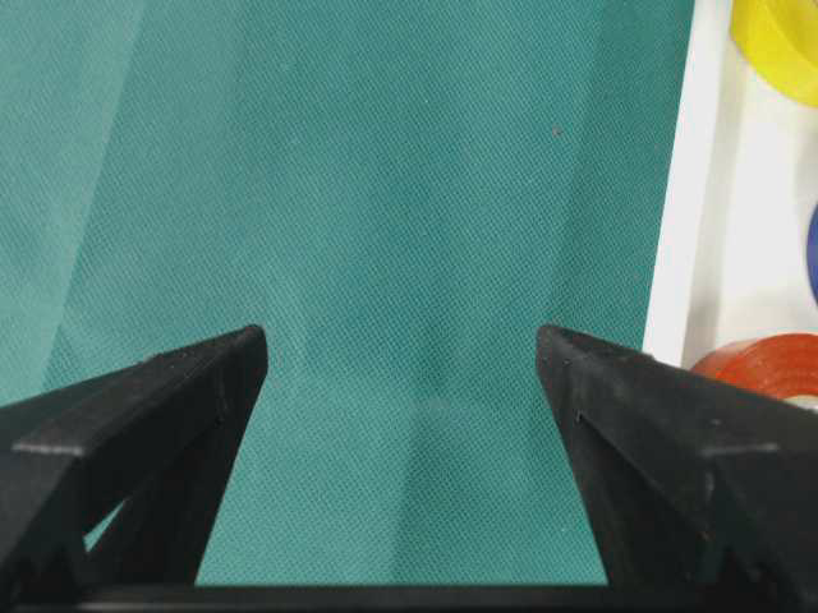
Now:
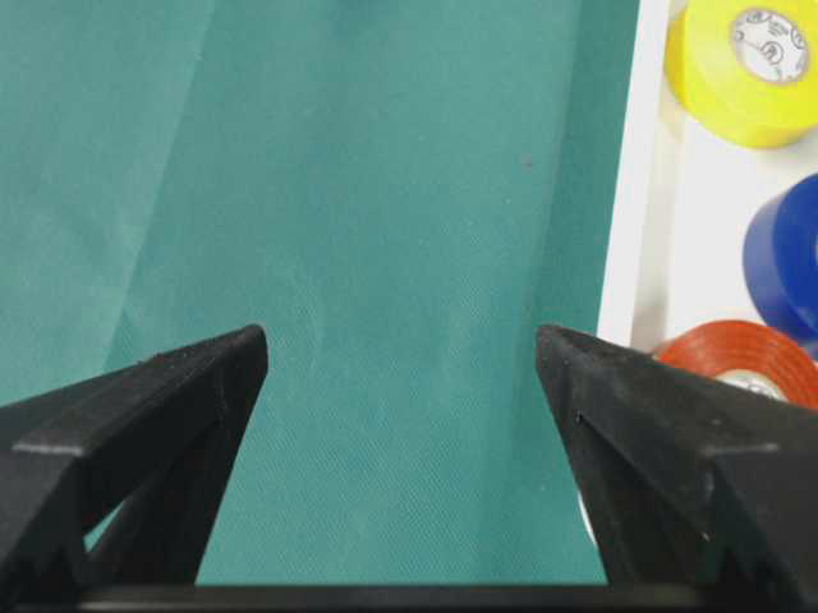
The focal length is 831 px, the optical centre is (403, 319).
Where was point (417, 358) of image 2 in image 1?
[418, 377]
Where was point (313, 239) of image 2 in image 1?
[293, 231]
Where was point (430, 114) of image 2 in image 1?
[436, 68]
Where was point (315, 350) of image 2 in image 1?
[295, 370]
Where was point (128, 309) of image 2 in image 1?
[66, 325]
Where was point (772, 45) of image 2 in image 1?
out of view
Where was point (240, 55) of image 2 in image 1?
out of view
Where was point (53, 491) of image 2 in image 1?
on the gripper
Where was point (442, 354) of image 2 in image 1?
[448, 372]
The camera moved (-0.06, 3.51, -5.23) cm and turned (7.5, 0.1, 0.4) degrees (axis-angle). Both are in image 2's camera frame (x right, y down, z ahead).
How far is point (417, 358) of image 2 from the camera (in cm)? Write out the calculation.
Same point in image 1: (418, 377)
Lens distortion: small
Without the rotation = (418, 377) rotated by (-7.5, -0.1, -0.4) degrees = (418, 488)
Disparity in y = 488 - 358 = 130 px
Pixels from centre = 488 - 319 = 169 px
Depth = (focal length * move down - pixels from centre * move ahead) / disparity = (831 * 3.51 - 169 * (-5.23)) / 130 = (2916.81 - (-883.87)) / 130 = 3800.68 / 130 = 29.2 cm
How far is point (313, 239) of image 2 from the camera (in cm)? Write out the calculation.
Same point in image 1: (293, 231)
Lens distortion: small
Without the rotation = (293, 231) rotated by (-7.5, -0.1, -0.4) degrees = (292, 341)
Disparity in y = 341 - 239 = 102 px
Pixels from centre = 341 - 319 = 22 px
Depth = (focal length * move down - pixels from centre * move ahead) / disparity = (831 * 3.51 - 22 * (-5.23)) / 102 = (2916.81 - (-115.06)) / 102 = 3031.87 / 102 = 29.7 cm
